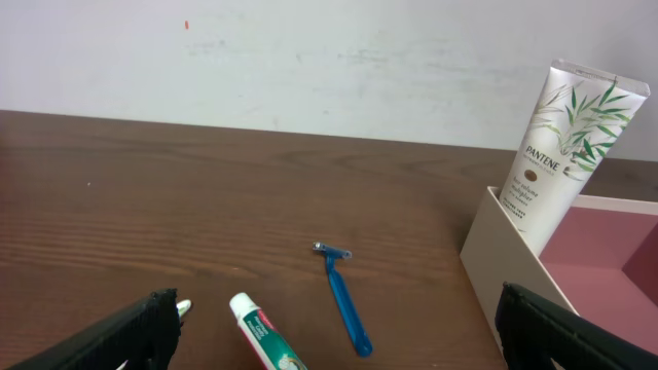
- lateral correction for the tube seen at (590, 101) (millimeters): right: 182
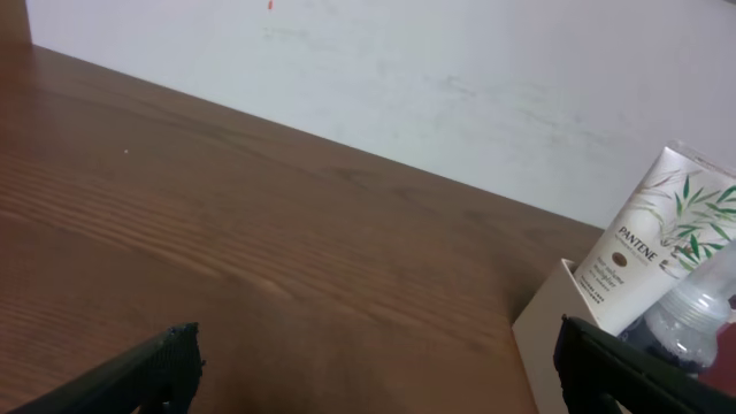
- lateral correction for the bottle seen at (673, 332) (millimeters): right: 215
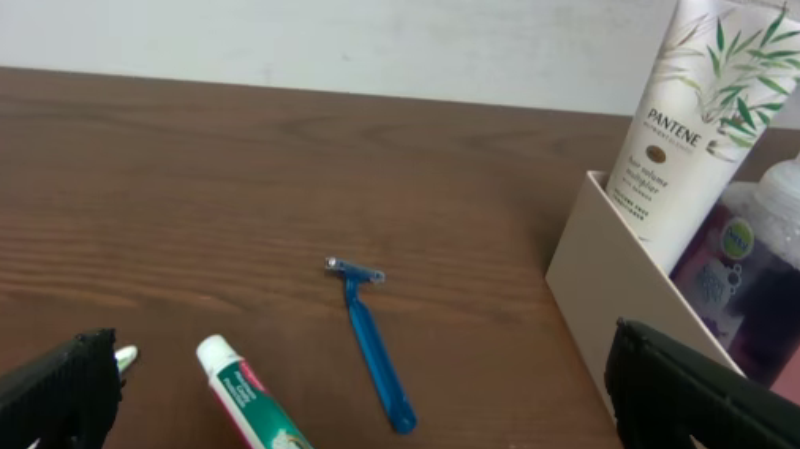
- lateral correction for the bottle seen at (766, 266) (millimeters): right: 209
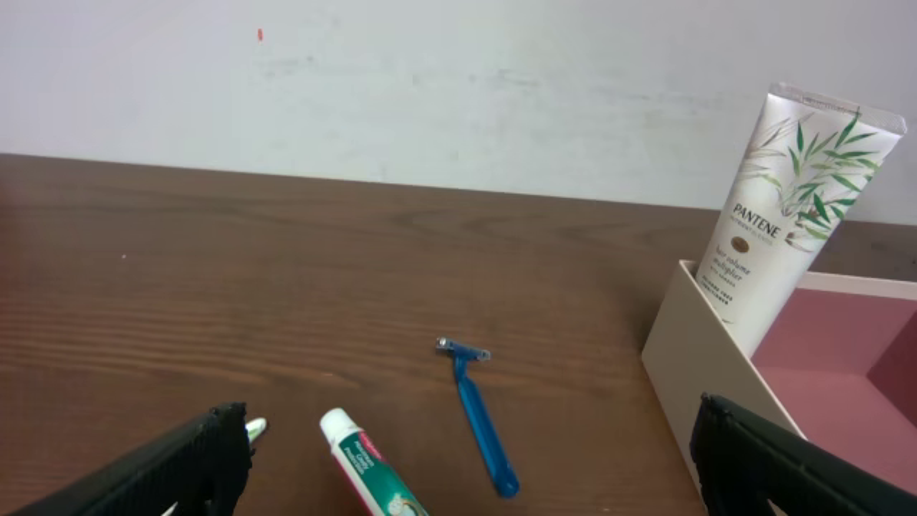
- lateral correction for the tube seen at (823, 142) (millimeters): right: 182
